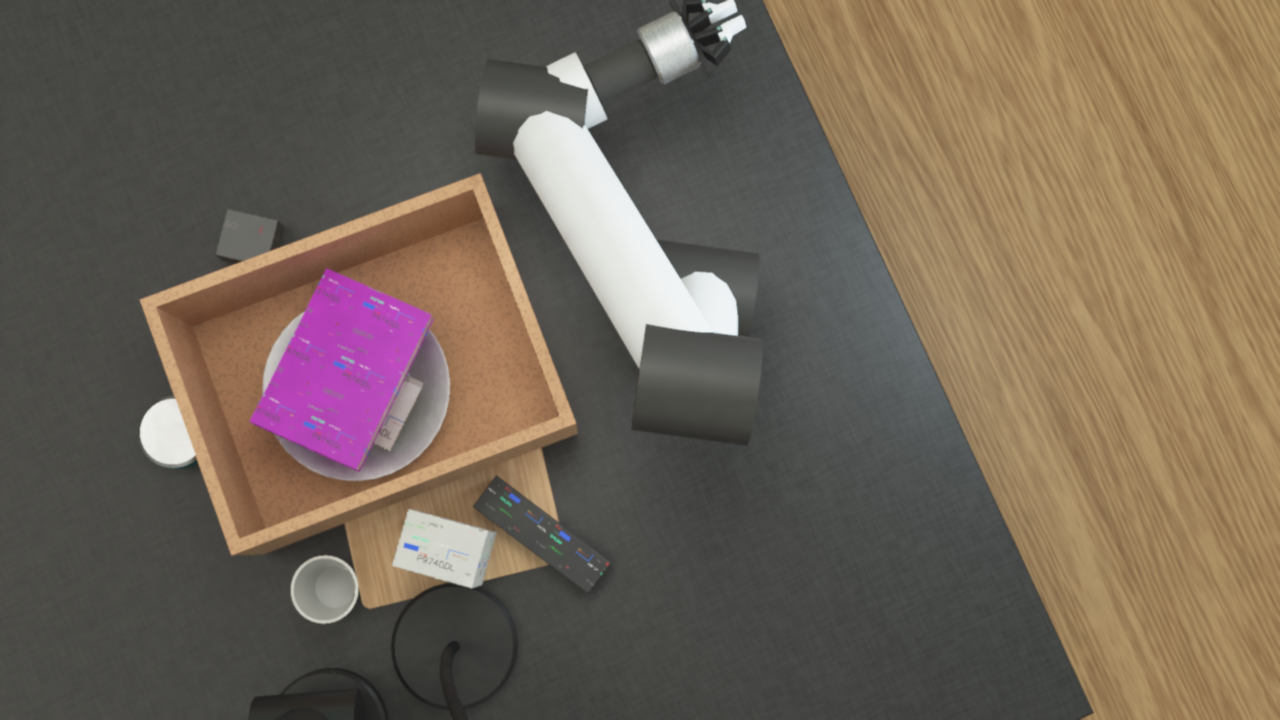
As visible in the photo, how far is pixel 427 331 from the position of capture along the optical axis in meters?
1.906

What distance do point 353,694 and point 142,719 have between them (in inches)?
12.68

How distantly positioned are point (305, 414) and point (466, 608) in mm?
299

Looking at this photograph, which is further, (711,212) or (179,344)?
(711,212)

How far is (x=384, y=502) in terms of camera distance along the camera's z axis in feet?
6.204

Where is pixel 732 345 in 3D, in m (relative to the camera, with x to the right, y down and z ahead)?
(0.089, -0.014, 1.595)

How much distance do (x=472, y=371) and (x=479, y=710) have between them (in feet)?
1.318

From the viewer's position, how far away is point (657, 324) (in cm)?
161.9

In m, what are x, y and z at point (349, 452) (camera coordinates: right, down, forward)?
(-0.325, 0.104, 1.854)

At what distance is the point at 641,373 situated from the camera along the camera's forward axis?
1573 millimetres

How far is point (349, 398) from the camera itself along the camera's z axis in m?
1.867

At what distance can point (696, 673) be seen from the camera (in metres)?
1.963

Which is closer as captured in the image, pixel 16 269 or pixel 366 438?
pixel 366 438

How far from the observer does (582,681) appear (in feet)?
6.427

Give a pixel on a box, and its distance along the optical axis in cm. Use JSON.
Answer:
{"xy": [542, 534], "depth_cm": 193.8}

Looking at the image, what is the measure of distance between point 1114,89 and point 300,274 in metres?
1.686

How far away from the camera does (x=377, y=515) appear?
197.2cm
